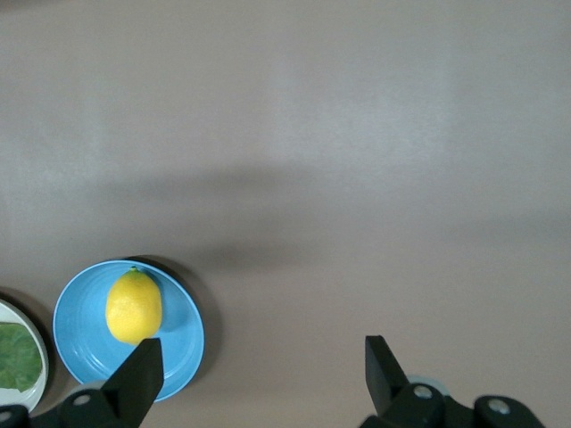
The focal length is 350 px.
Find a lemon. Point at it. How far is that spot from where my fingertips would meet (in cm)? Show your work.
Where the fingertips would meet: at (264, 341), depth ≈ 16.4 cm
Lemon: at (134, 309), depth ≈ 39.8 cm
Ahead = object depth - fingertip depth = 39.8 - 16.4 = 23.4 cm
Right of the fingertips ≈ -16.7 cm
Down from the fingertips ≈ 5.0 cm
Distance = sqrt(ahead^2 + right^2 + down^2) = sqrt(23.4^2 + (-16.7)^2 + 5.0^2) = 29.2 cm
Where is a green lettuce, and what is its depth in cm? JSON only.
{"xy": [20, 360], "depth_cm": 47.4}
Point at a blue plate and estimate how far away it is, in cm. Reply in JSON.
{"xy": [92, 354], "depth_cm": 46.7}
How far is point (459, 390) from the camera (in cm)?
45.3
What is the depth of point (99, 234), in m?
0.452
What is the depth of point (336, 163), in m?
0.417
